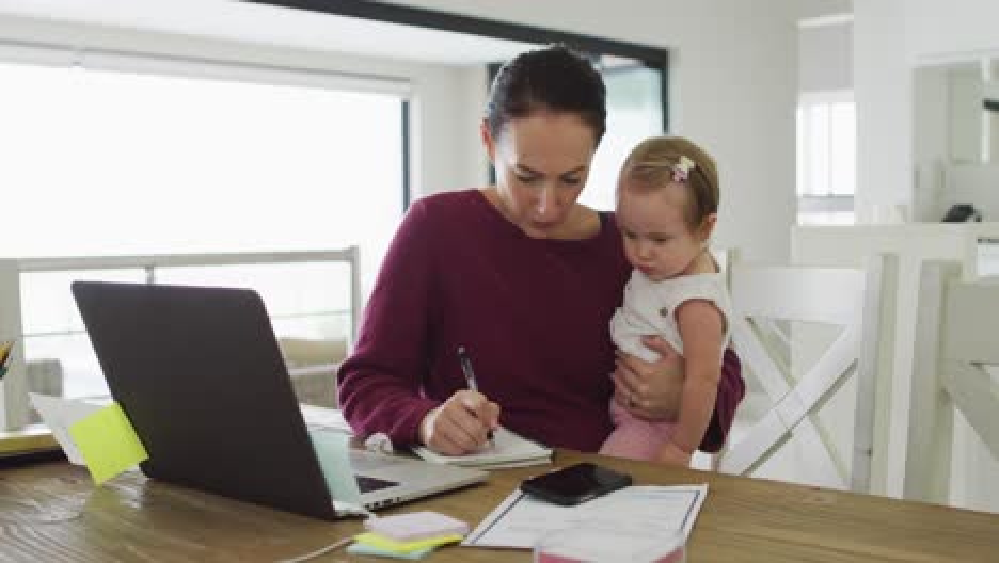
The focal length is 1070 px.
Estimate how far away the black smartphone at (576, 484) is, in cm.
104.8
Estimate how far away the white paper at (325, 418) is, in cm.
160.8
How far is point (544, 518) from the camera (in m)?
0.97
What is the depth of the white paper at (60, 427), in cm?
126.0
